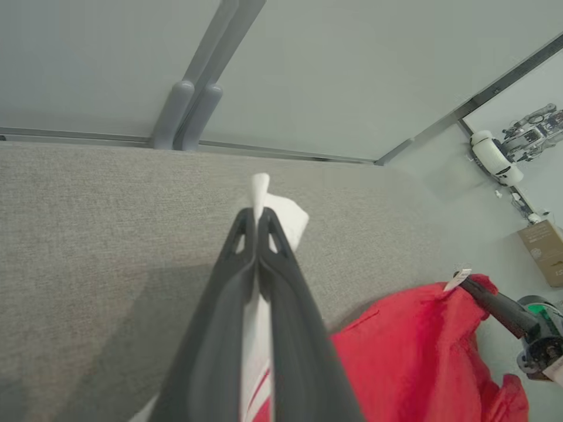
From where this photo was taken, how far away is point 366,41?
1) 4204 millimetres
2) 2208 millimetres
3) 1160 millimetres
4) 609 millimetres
4)
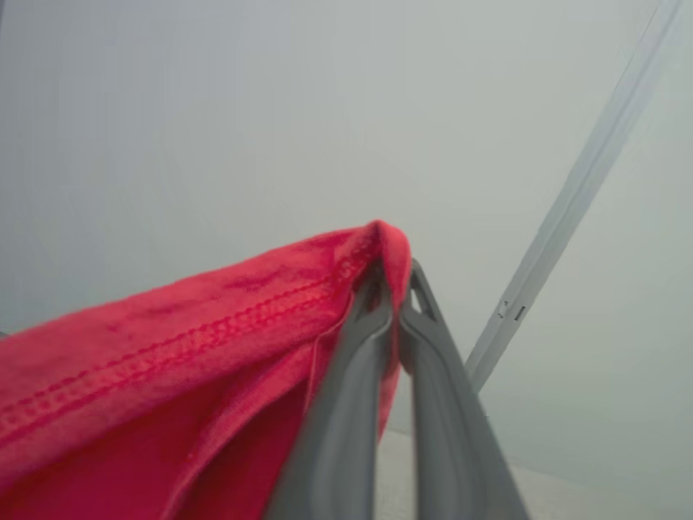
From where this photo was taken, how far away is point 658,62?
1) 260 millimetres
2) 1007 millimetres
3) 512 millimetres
3)
